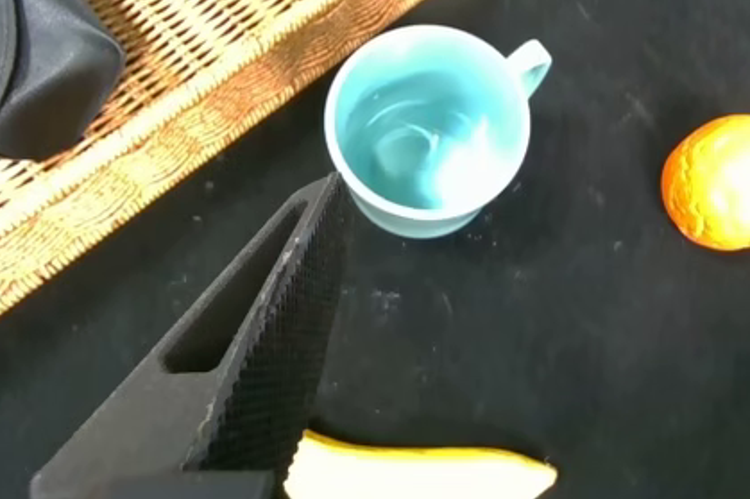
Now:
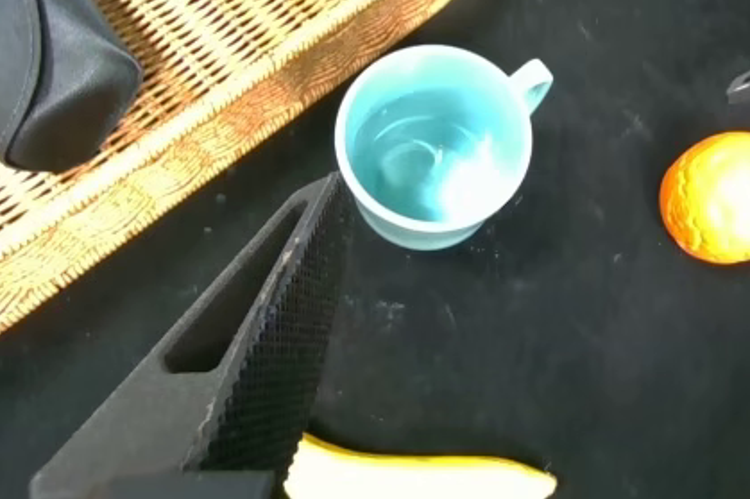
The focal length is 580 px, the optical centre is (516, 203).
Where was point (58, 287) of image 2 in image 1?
[42, 278]
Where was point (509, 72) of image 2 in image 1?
[506, 53]
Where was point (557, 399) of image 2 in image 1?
[557, 389]
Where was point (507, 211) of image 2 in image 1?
[505, 198]
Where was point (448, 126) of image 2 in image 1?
[443, 110]
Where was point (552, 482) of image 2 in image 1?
[552, 473]
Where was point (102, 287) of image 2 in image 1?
[89, 278]
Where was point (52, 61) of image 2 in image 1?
[29, 44]
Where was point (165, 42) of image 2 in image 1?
[149, 24]
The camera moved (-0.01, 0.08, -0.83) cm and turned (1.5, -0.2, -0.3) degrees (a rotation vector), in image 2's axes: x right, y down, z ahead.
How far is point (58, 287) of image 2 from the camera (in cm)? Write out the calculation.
In image 1: (42, 278)
Lens distortion: small
Corrected for the turn = (42, 278) rotated by (-1.5, 0.2, 0.3) degrees = (43, 291)
Disparity in x = 43 - 58 = -15 px
Pixels from centre = 43 - 516 = -473 px
Depth = (focal length × move right - pixels from centre × move ahead) / disparity = (580 × (-0.01) - (-473) × (-0.83)) / (-15) = (-5.8 - 392.59) / (-15) = -398.39 / (-15) = 26.6 cm
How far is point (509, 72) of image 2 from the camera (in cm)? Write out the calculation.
In image 1: (506, 53)
Lens distortion: small
Corrected for the turn = (506, 53) rotated by (-1.5, 0.2, 0.3) degrees = (509, 69)
Disparity in y = 69 - 72 = -3 px, too small to triangulate
Estimated depth ≈ 35.1 cm
